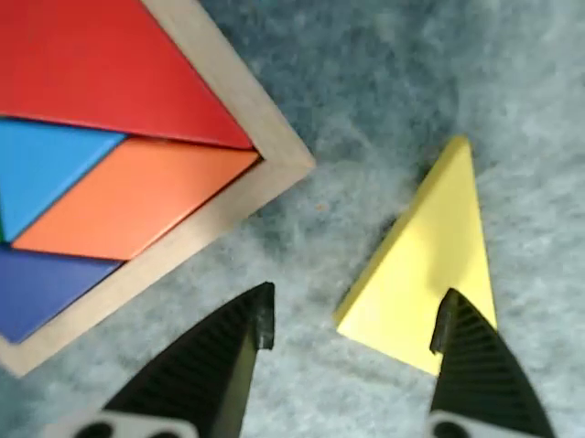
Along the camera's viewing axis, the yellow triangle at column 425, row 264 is 5.0 in out.
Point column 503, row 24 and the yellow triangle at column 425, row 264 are 2.8 in apart.
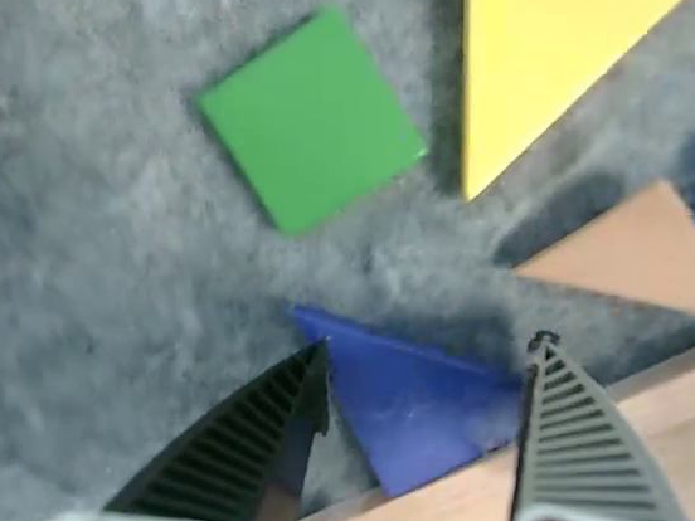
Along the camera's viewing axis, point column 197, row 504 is 3.3 in out.
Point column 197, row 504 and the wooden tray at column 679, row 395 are 3.9 in apart.
